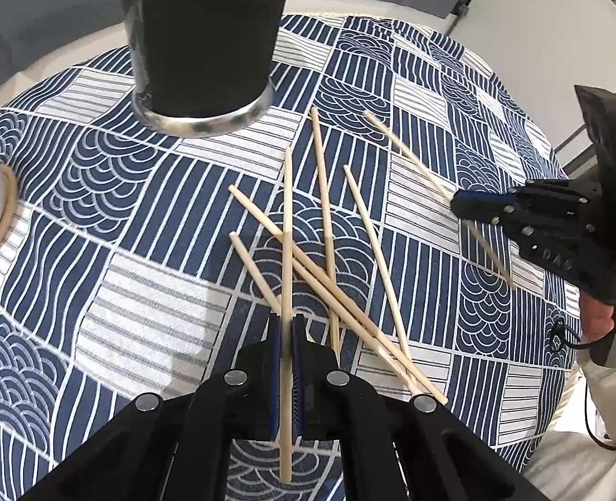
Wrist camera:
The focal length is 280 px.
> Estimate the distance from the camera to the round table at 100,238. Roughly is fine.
0.13 m
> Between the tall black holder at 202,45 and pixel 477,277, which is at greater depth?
pixel 477,277
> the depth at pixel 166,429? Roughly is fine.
0.06 m
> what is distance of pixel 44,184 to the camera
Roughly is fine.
0.13 m
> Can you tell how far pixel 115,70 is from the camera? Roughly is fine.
0.18 m
